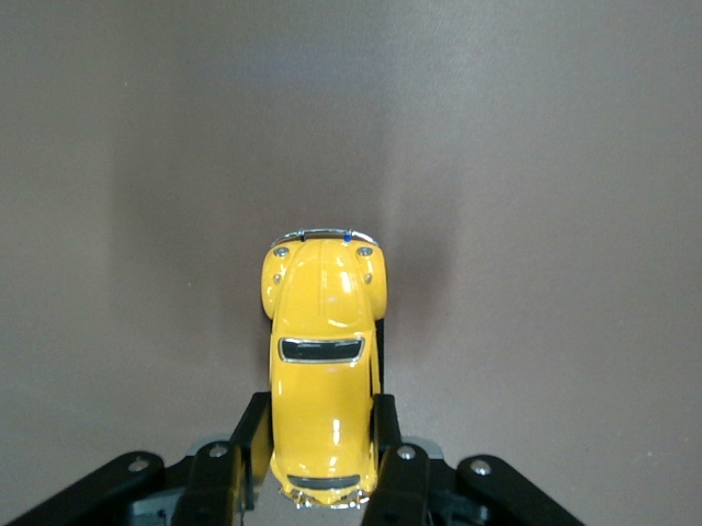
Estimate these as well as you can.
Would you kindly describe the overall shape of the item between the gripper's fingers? Elongated with rounded ends
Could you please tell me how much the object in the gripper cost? Sorry, the photo can't show that
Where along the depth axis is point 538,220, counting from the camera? 17.2 cm
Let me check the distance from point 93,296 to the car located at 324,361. 10.3 cm
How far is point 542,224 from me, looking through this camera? 17.2 cm
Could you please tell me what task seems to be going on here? Gripping a toy car
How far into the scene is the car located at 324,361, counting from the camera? 14.0 cm
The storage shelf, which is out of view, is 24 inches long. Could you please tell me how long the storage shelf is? The storage shelf is 24 inches long.
